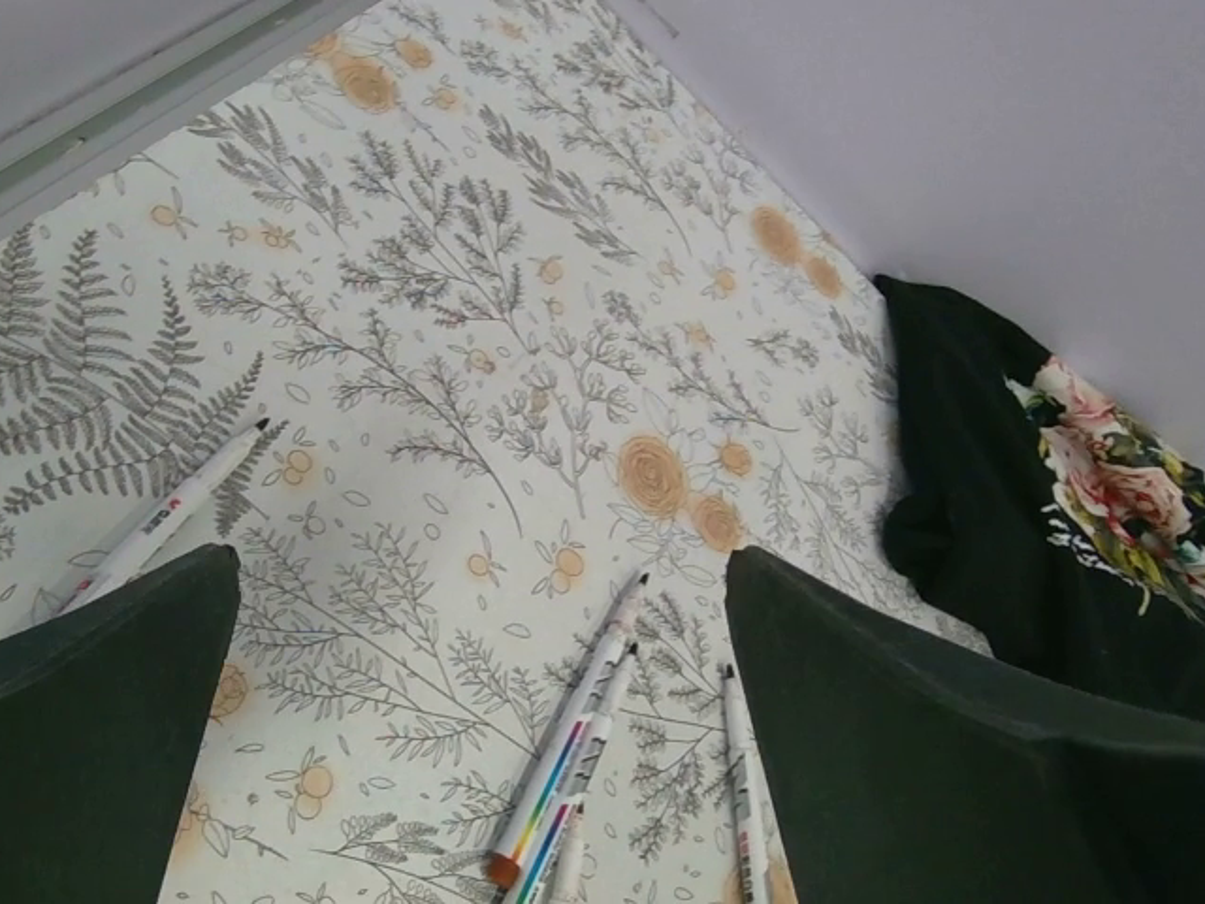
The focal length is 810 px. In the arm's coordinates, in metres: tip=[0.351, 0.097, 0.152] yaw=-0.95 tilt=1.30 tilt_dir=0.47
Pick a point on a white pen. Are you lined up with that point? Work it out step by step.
White pen: pixel (144, 545)
Going straight down, the gripper lands at: (280, 667)
Offset right in the picture: about -0.048 m
Offset up in the picture: about 0.034 m
Picture right, in the arm's axes = (cos(yaw), sin(yaw)) = (cos(-0.95), sin(-0.95)) = (0.582, -0.813)
Picture up, in the arm's axes = (-sin(yaw), cos(yaw)) = (0.813, 0.582)
Move = offset right * picture right + offset up * picture up = -0.048 * (0.582, -0.813) + 0.034 * (0.813, 0.582) = (0.000, 0.059) m
Goal = tip + move = (0.351, 0.097) + (0.000, 0.059) = (0.351, 0.156) m
Distance to move = sqrt(0.000^2 + 0.059^2) = 0.059 m
Lined up (within 0.02 m)? 0.059 >= 0.02, so no
